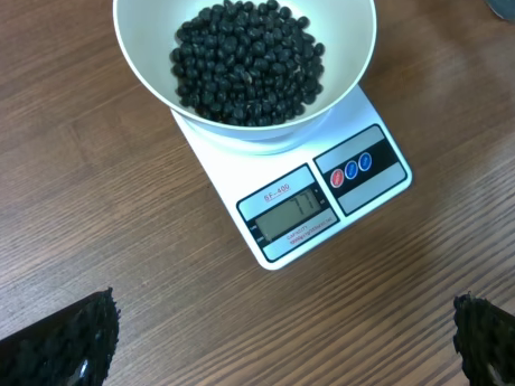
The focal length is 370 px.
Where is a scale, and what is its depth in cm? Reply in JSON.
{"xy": [299, 184], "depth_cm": 29.6}
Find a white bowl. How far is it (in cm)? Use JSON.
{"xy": [155, 6], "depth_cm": 25.8}
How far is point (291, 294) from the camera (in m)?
0.298
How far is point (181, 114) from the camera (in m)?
0.211
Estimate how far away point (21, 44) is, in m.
0.313
